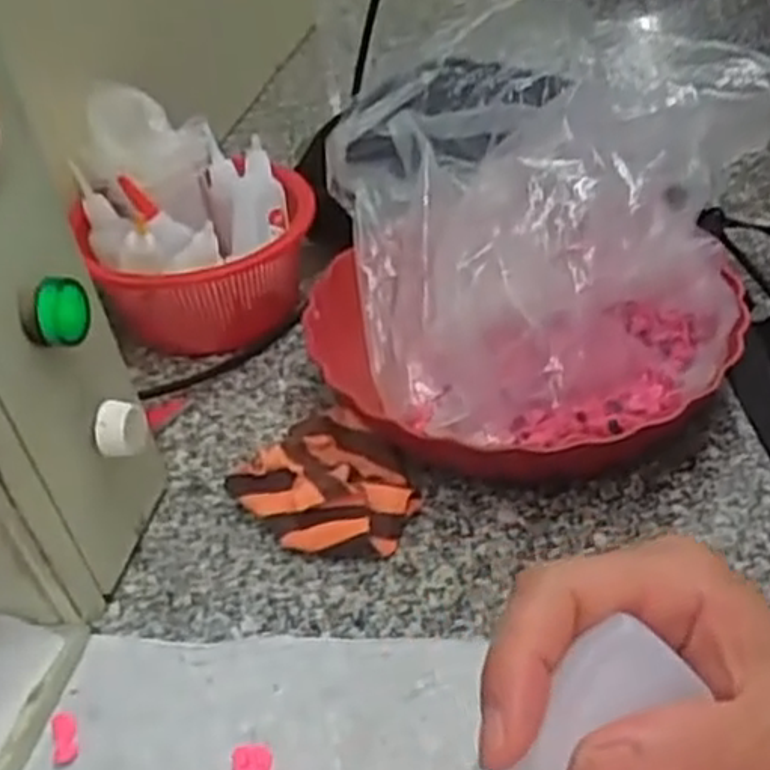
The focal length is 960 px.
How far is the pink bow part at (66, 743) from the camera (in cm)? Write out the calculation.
Edge pixels: (62, 711), (66, 765)
True span ≈ 2.3 cm
Apparent span = √((66 - 62)² + (765 - 711)²) = 54 px
Depth = focal length × true span / apparent span = 960 × 2.3 / 54 = 40.9 cm
